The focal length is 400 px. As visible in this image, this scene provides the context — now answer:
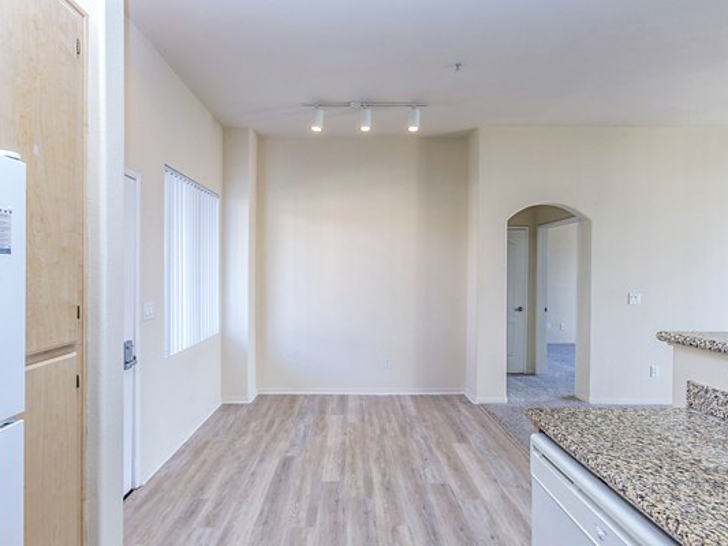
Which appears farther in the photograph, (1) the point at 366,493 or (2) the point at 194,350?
(2) the point at 194,350

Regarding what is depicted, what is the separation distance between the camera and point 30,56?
4.11 feet

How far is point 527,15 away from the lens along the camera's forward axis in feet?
7.75

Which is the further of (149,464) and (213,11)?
(149,464)

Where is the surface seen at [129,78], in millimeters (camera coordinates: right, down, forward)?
(-1461, -1211, 2511)

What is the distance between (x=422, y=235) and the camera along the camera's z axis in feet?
15.4

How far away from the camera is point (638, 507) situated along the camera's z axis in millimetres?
830

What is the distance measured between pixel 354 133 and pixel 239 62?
1778 millimetres

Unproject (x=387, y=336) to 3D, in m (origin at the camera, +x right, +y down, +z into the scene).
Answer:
(0.28, 0.75, 4.72)

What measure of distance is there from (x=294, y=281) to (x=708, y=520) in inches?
167

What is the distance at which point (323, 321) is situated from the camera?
4.71m

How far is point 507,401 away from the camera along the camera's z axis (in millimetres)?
4305

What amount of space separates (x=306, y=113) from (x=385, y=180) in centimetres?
122

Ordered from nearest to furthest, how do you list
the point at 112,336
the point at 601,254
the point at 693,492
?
the point at 693,492 → the point at 112,336 → the point at 601,254

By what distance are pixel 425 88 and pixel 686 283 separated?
3.53 m

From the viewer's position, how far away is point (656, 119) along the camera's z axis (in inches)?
158

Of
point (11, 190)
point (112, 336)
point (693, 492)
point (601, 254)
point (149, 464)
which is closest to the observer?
point (693, 492)

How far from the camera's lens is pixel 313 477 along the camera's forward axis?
280 centimetres

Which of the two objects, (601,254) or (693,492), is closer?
(693,492)

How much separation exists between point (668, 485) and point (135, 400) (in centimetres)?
275

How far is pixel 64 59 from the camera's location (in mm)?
1371

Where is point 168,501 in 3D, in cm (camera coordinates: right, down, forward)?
(-121, 142, 250)

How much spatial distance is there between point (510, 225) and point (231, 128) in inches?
156
